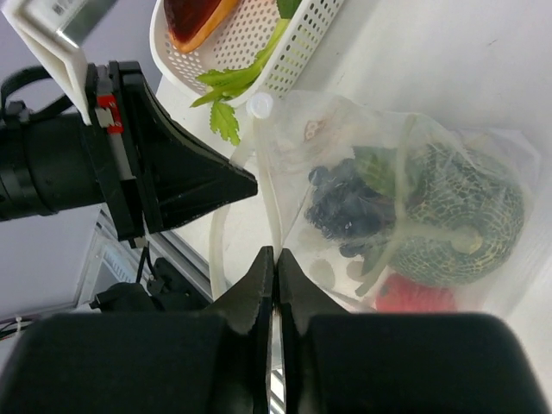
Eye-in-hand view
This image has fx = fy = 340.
Query: Can you see whether point <534, 241> or point <101, 277> is farther from the camera?
Result: Point <101, 277>
Query: Does the green netted melon @ <470, 216> lie farther from the camera than point <372, 225>? Write 1 for yes and 0 for no.
Result: 0
Query: From the camera, how far is point <26, 294>?
Result: 67.6 centimeters
